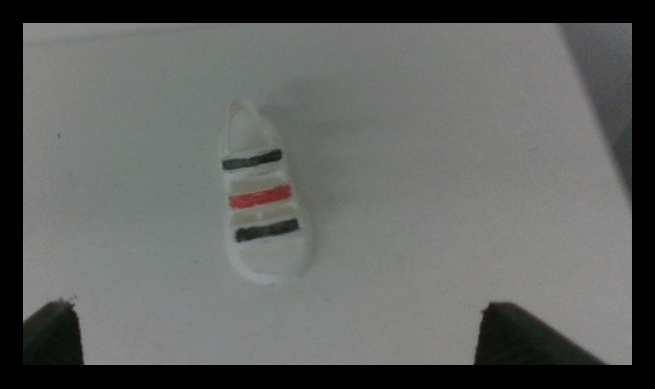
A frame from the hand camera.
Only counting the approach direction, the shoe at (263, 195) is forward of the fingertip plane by 11.9 inches.
